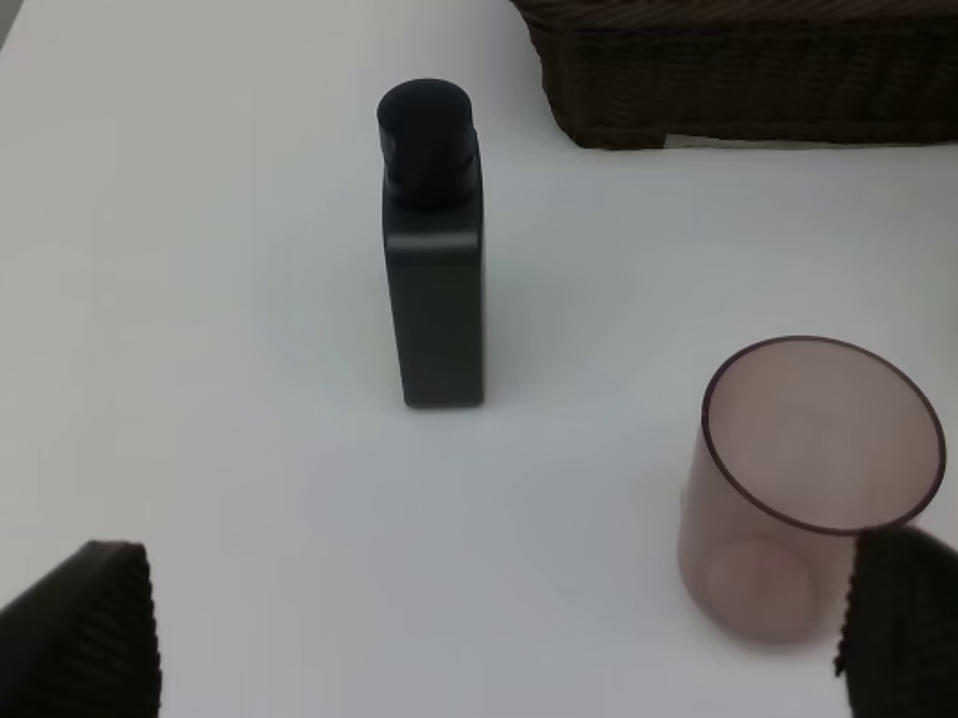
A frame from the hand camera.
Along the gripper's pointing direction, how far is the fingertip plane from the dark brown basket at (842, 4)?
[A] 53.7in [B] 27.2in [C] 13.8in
[C]
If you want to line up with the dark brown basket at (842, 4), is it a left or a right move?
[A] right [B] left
[A]
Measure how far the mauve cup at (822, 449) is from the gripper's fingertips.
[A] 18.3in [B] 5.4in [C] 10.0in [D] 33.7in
[C]
